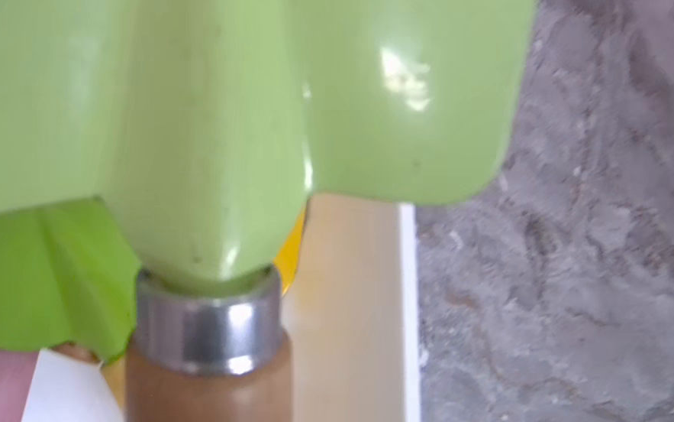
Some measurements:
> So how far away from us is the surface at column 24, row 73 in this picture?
4.6 cm
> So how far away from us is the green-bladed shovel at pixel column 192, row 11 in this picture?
4.8 cm
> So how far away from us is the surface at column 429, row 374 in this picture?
30.7 cm
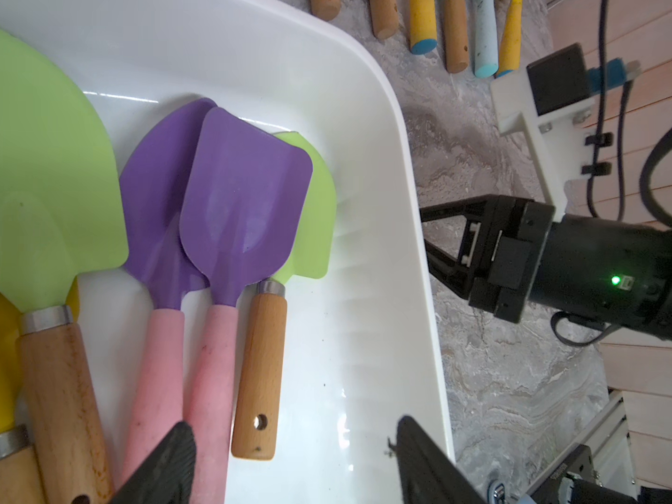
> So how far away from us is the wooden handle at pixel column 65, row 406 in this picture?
10.9 cm
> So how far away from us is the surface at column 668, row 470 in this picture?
61.1 cm
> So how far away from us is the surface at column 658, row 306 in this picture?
18.6 cm
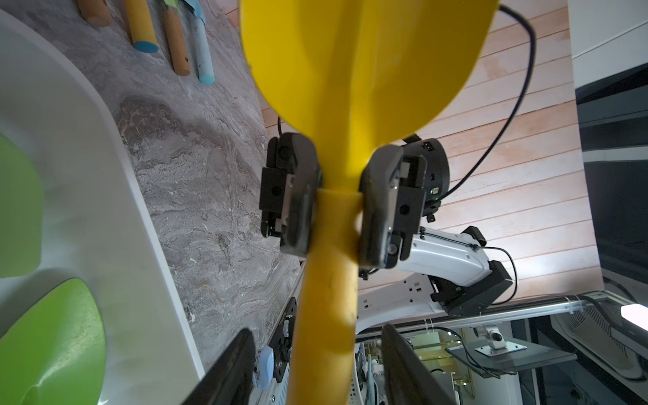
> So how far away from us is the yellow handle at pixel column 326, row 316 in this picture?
8.9 cm
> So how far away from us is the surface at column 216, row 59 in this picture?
47.9 cm
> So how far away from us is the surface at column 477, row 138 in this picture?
68.9 cm
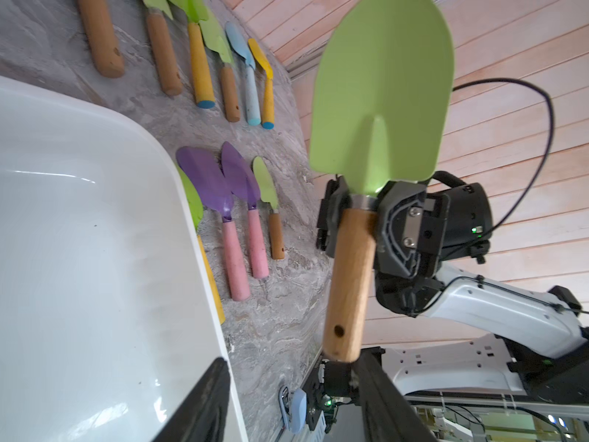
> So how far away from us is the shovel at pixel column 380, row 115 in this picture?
13.7 cm
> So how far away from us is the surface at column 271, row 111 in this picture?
51.1 cm
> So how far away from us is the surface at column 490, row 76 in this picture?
61.5 cm
